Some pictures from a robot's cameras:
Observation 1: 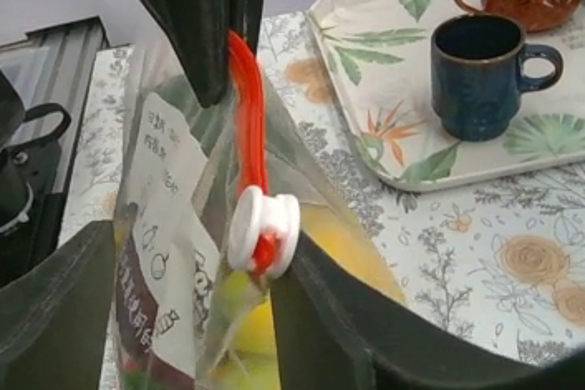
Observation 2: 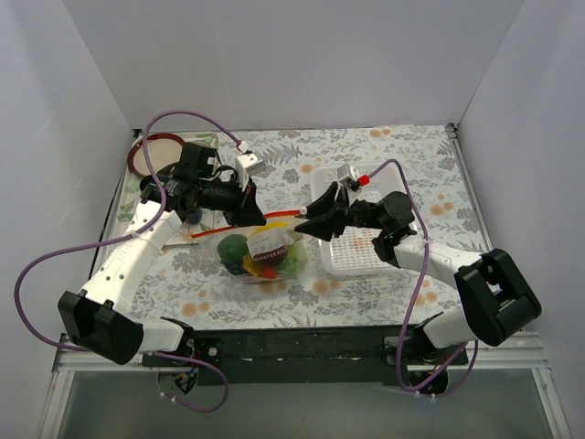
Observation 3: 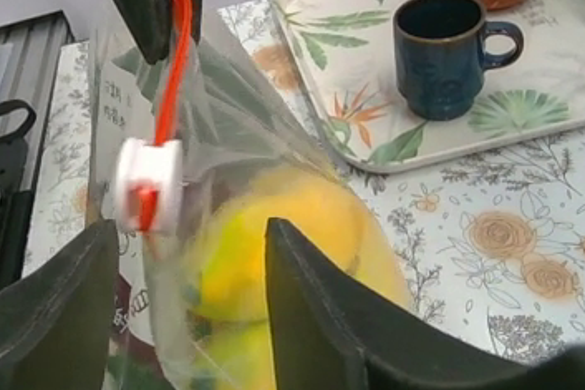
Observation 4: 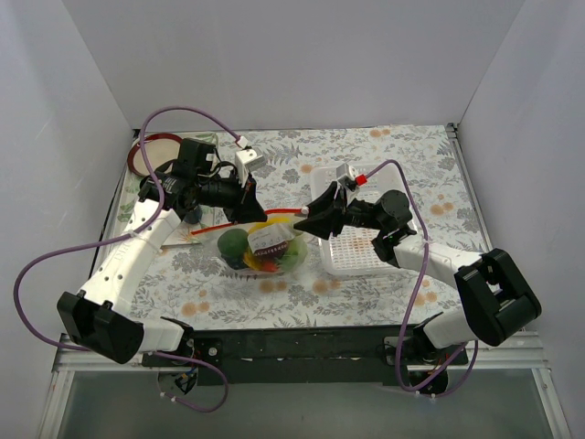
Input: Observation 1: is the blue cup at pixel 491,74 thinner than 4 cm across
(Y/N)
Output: N
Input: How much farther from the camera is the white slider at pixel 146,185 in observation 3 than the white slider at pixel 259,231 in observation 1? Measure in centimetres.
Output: 3.7 cm
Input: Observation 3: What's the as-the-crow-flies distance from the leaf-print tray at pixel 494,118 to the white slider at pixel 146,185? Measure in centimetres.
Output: 40.5 cm
